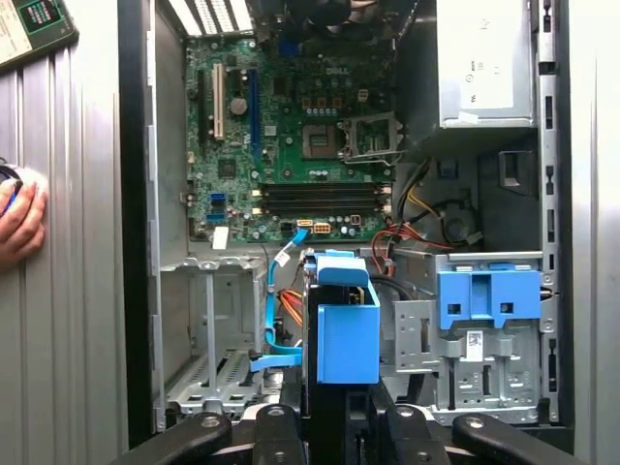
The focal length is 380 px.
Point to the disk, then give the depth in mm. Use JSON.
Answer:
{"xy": [345, 329], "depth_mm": 119}

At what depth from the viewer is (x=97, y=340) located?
0.475 m

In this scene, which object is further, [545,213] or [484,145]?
[484,145]

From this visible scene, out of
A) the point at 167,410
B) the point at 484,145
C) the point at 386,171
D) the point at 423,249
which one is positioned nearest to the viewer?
the point at 167,410

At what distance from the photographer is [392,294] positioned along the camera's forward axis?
0.414 metres

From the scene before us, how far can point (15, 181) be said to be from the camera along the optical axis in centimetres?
43.9

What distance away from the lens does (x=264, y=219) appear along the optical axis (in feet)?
1.488

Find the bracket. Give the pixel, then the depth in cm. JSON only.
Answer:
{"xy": [486, 294], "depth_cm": 30.9}

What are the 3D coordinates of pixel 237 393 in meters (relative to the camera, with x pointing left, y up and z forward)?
(0.063, -0.136, 0.332)

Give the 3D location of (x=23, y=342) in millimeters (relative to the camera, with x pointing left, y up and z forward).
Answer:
(359, -132, 475)

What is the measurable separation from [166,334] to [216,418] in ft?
1.000

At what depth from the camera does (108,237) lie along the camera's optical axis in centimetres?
47.3

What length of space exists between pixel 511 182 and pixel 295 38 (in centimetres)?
25.8

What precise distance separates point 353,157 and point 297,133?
0.072 meters

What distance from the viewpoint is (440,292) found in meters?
0.304

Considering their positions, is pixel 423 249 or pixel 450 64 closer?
pixel 450 64

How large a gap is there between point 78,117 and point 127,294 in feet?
0.975

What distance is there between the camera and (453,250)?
447mm

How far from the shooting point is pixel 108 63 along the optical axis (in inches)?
18.56
